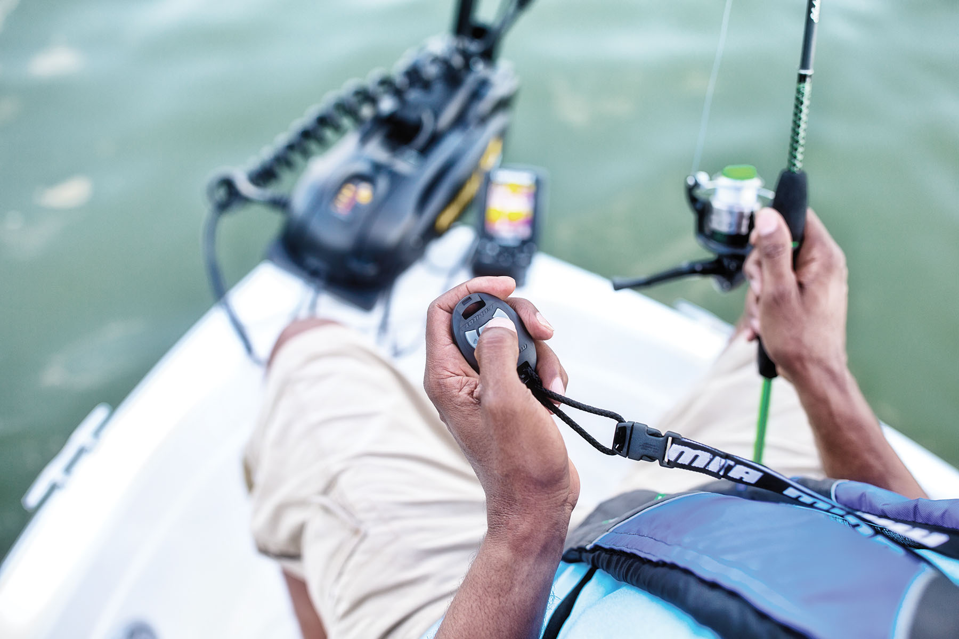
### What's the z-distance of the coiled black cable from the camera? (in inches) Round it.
49 inches

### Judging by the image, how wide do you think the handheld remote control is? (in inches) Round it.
2 inches

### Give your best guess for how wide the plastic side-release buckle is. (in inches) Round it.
1 inch

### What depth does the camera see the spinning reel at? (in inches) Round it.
32 inches

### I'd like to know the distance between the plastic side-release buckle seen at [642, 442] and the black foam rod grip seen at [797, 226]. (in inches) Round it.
12 inches

